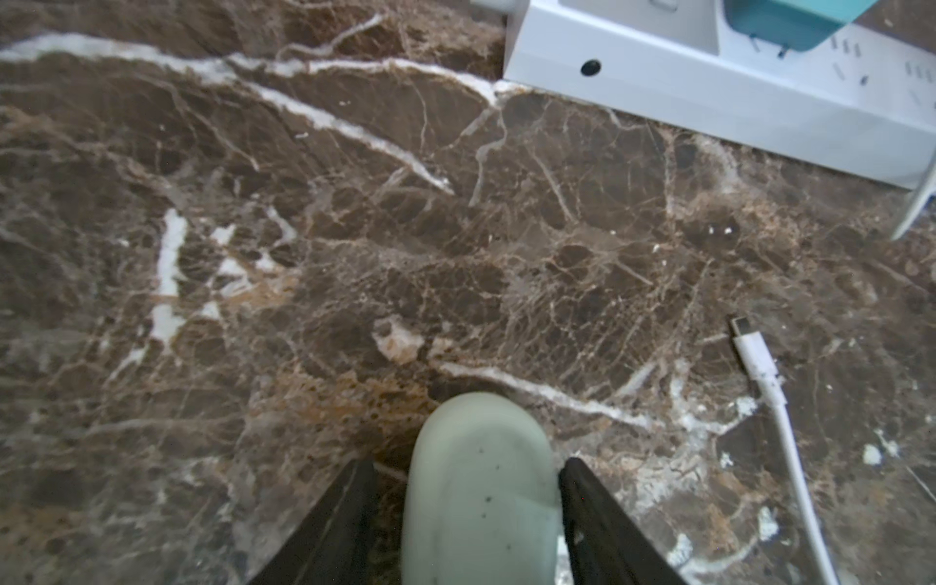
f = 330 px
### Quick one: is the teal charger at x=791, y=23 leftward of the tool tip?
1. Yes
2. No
2

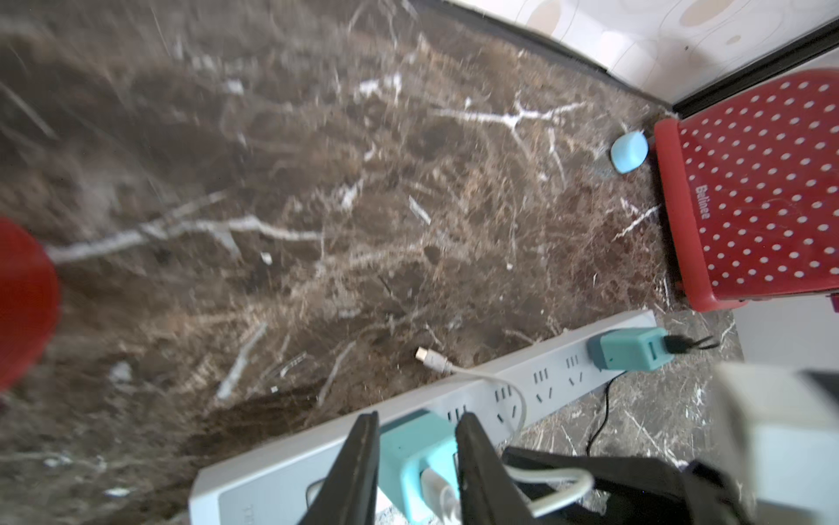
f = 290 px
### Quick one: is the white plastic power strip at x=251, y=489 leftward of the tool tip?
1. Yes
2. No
1

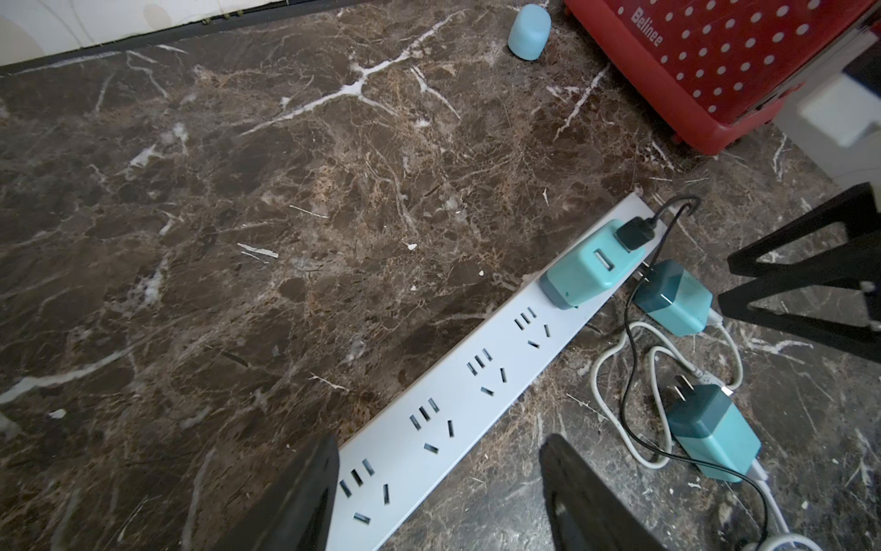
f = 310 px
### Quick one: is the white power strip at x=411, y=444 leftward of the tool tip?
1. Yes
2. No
1

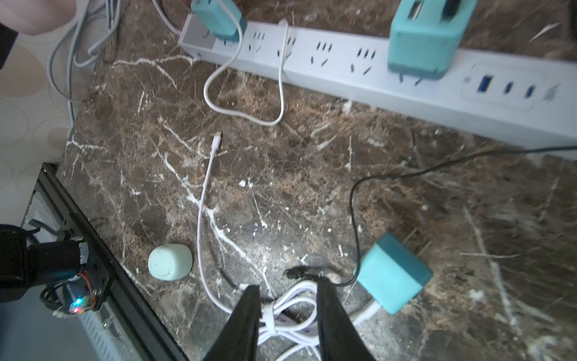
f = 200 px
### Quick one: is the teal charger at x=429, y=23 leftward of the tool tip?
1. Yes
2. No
2

